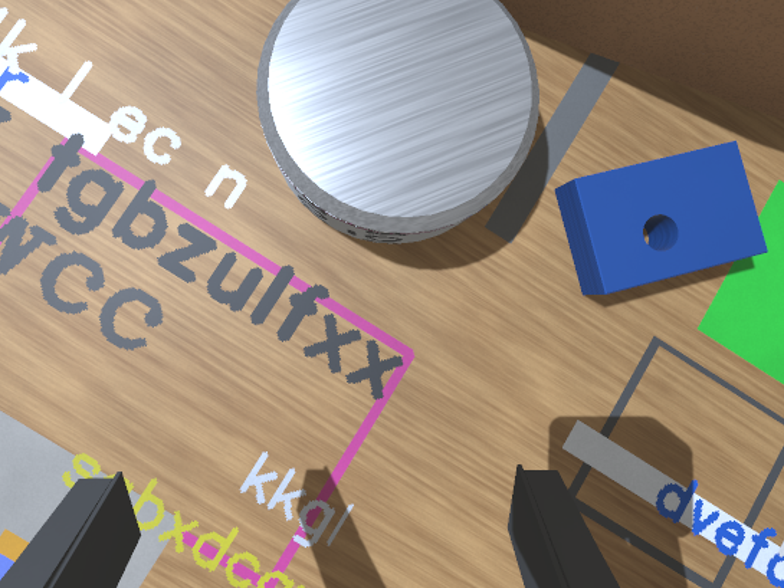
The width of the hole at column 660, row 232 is 0.013 m.
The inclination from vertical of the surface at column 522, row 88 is 90°.
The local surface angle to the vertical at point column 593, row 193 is 90°.
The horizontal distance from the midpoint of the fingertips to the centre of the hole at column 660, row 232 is 0.127 m.
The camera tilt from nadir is 6°.
